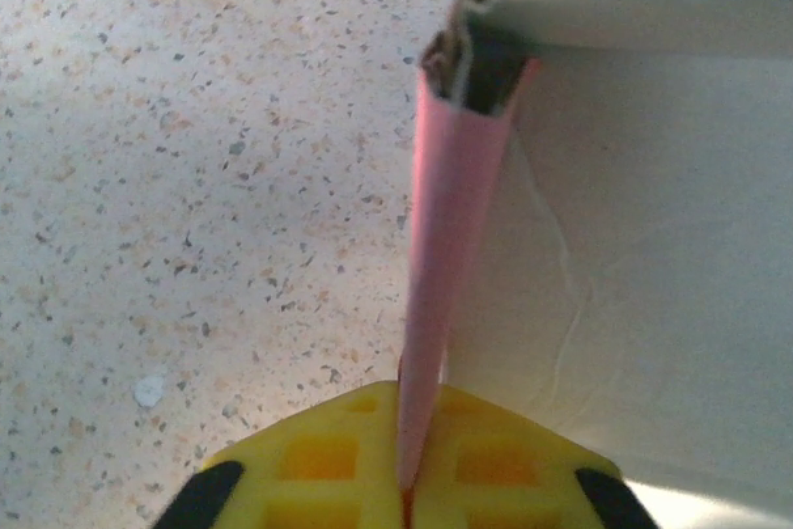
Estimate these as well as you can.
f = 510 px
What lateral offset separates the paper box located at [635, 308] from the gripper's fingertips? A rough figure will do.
Right 43 mm.
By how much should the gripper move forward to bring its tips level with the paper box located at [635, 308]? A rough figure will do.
12 mm.
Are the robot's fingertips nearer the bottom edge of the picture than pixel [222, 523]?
No.
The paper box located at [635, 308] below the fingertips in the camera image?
No.
